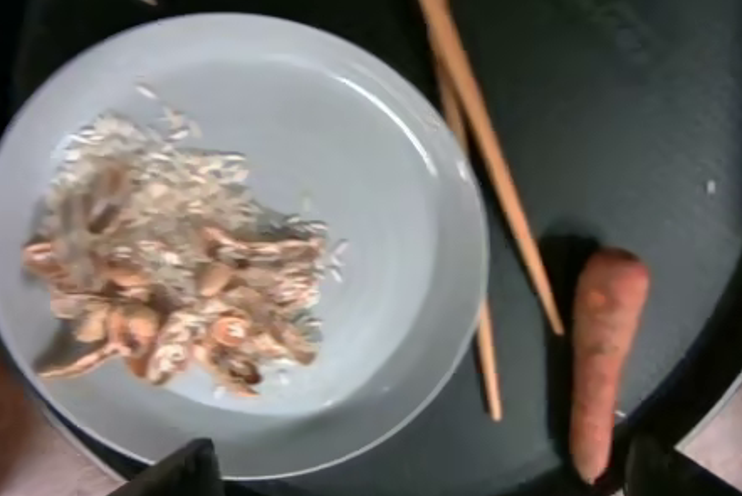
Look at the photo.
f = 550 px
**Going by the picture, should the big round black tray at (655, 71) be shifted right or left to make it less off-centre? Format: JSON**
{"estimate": "left"}

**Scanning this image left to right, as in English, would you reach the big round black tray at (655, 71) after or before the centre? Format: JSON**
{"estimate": "after"}

